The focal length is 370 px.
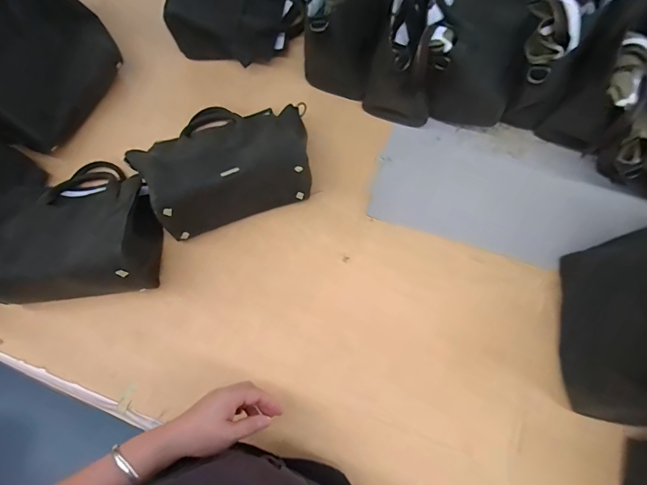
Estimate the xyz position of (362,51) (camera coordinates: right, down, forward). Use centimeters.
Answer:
(6.2, -31.2, 62.5)

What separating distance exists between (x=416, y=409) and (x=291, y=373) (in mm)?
191

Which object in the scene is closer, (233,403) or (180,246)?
(233,403)

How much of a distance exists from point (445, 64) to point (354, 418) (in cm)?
52.6

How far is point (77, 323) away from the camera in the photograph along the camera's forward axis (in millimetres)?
552

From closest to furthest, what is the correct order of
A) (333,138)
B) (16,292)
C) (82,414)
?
1. (16,292)
2. (333,138)
3. (82,414)

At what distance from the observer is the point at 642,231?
543 mm

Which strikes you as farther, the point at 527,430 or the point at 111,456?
the point at 527,430

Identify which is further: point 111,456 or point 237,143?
point 237,143

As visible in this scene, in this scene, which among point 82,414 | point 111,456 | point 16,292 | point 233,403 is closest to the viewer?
point 111,456

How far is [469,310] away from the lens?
58.1 centimetres

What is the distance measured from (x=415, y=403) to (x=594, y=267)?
0.322m

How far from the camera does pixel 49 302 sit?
0.557m

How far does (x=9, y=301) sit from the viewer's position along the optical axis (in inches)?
20.68

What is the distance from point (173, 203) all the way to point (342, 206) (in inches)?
10.71

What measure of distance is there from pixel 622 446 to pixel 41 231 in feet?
2.890

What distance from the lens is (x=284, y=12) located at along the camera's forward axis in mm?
773

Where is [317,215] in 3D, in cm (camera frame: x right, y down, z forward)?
(-1.2, -4.5, 63.5)

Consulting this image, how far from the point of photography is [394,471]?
0.510 meters

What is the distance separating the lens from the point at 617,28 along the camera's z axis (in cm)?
53.6

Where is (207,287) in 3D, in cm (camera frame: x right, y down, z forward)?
(-19.0, 7.3, 59.0)

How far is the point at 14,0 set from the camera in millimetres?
606

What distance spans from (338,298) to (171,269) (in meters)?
0.276
